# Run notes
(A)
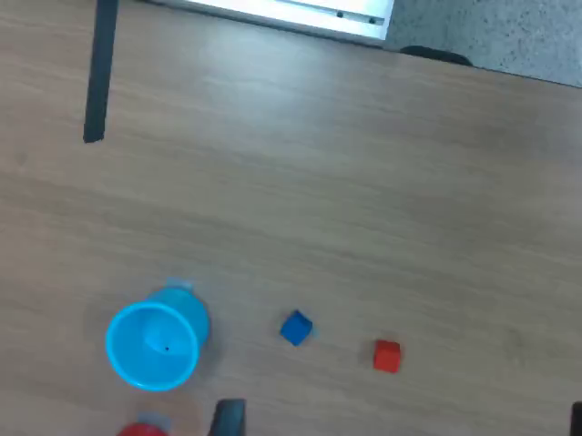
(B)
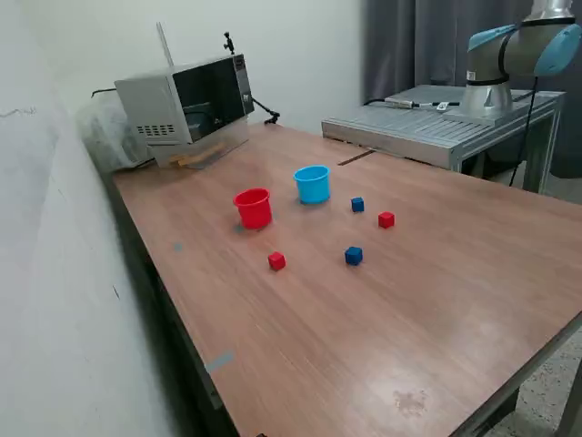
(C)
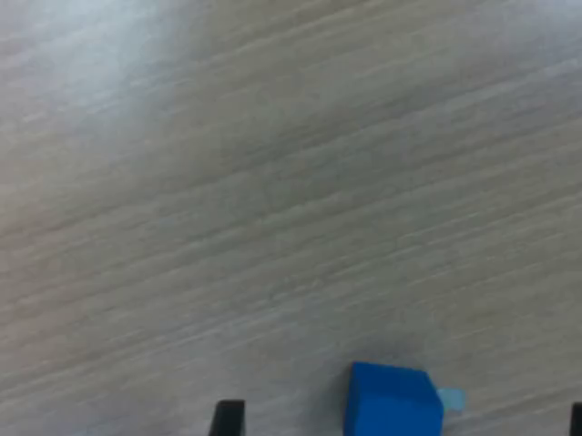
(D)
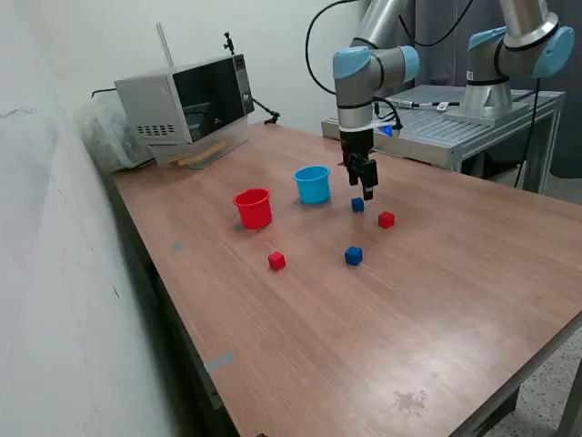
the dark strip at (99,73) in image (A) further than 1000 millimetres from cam no
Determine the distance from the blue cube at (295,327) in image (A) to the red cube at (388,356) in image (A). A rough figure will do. I'd say 104 millimetres.
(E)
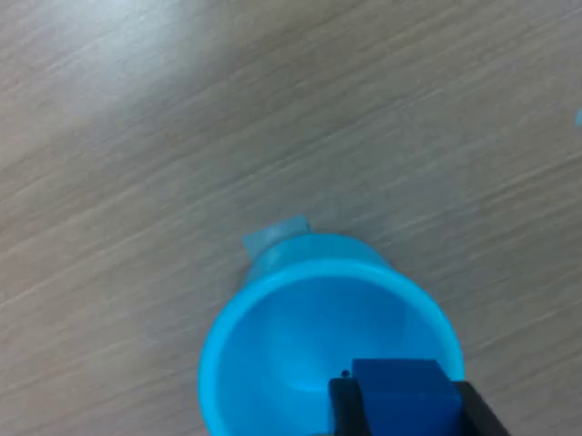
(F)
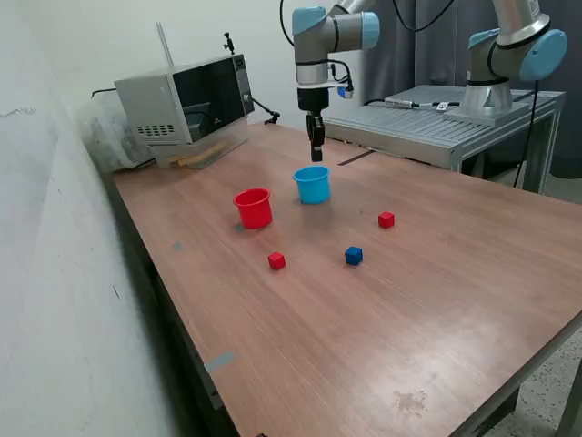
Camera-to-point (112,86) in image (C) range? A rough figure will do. Estimated at 177 millimetres.
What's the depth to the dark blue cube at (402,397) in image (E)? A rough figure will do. 140 millimetres or so.
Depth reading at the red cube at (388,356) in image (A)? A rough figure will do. Its depth is about 601 millimetres.
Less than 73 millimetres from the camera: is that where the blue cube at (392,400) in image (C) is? no
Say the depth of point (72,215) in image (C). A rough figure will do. 183 millimetres, roughly.
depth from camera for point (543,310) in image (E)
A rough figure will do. Close to 282 millimetres.
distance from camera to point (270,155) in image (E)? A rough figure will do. Its depth is about 263 millimetres.
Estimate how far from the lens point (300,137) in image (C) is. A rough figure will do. Somewhere near 179 millimetres.
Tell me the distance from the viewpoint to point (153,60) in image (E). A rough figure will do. The camera is 253 millimetres from point (153,60) in image (E).
